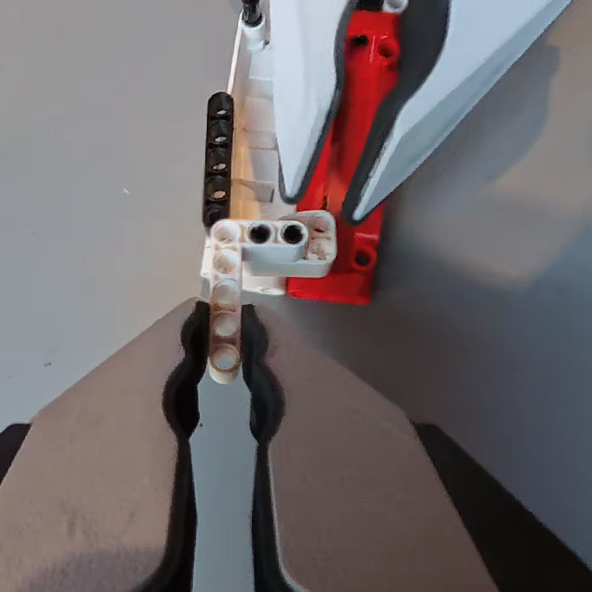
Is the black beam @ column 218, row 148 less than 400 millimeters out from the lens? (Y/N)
Y
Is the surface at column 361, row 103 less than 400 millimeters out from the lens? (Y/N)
Y
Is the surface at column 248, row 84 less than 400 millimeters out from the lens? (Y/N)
Y
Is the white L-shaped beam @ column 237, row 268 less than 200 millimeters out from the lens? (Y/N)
Y
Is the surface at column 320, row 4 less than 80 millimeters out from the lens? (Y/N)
N
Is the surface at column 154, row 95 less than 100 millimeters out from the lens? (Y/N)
N
